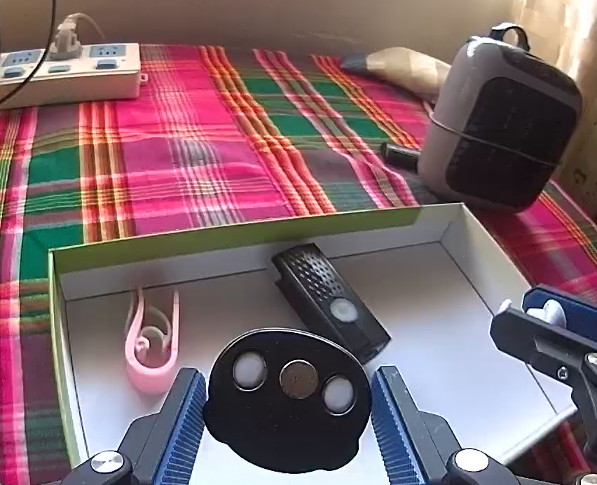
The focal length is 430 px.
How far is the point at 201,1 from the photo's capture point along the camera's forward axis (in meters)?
0.464

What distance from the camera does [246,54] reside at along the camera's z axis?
45.6 centimetres

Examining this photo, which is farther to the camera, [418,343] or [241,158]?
[241,158]

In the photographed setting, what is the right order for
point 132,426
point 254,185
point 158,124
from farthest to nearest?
point 158,124, point 254,185, point 132,426

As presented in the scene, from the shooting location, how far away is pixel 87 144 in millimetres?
266

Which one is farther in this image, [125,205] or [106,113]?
[106,113]

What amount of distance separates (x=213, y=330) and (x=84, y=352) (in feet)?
0.197

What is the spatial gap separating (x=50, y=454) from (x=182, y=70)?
0.360 m

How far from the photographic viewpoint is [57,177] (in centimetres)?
24.0

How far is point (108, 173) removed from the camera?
25.3 centimetres

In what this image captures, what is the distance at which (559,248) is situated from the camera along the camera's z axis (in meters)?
0.337

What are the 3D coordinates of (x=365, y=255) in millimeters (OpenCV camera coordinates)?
(40, 8, 254)

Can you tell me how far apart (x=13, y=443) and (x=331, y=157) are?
0.278 m

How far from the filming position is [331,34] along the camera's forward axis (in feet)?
1.810

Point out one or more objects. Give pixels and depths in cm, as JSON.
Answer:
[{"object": "black remote", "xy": [329, 303], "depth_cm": 19.3}, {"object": "pink clip", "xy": [151, 345], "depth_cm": 16.8}, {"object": "black oval disc", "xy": [287, 412], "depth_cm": 10.8}]

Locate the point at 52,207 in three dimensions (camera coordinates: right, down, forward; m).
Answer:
(-0.142, -0.022, 0.221)

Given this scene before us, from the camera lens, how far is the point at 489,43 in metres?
0.256

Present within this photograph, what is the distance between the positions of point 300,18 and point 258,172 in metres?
0.343
